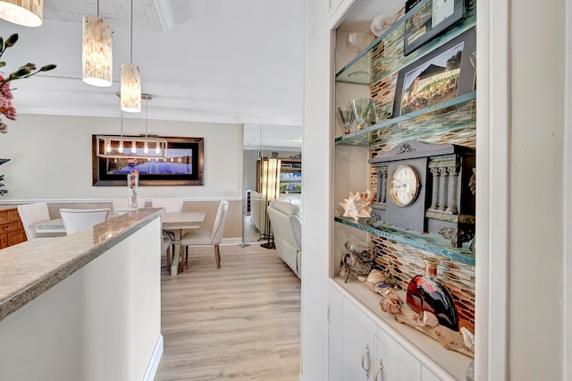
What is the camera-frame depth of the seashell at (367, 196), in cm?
118.9
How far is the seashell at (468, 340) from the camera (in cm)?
72.1
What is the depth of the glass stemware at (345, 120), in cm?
127.9
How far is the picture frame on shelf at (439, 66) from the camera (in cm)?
84.6
